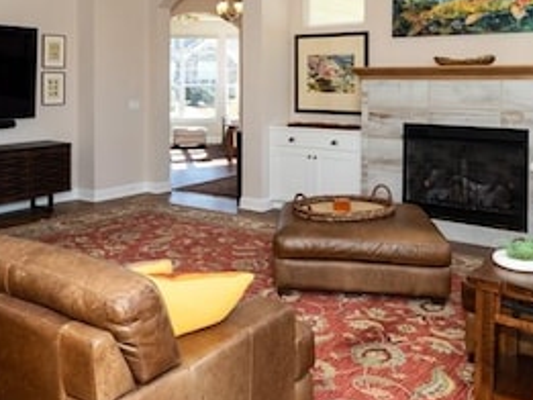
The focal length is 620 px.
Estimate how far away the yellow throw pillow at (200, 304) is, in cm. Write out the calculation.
Endpoints: (155, 287), (254, 276)
Physical size ≈ 32.6 cm
Size in pixels = √((254 − 155)² + (287 − 276)²) = 100 px
Depth = focal length × physical size ÷ size in pixels = 620 × 32.6 ÷ 100 = 202.1 cm
